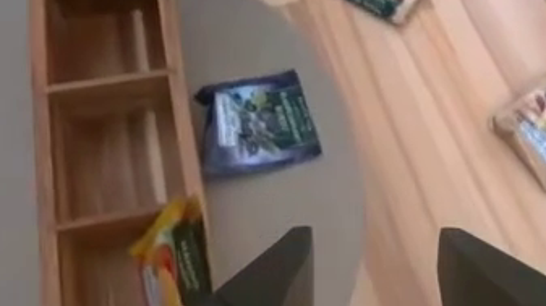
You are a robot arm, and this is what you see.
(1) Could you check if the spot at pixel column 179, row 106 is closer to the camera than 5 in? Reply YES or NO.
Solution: NO
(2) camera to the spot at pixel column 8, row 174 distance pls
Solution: around 12.8 in
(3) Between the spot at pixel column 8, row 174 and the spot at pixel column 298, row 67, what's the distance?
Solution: around 7.4 in
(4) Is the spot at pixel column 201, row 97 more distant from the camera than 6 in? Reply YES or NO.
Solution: YES
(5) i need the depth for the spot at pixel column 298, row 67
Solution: around 14.1 in
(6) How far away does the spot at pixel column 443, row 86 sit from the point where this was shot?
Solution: around 14.0 in
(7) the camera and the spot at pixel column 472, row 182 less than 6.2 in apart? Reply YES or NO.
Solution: NO
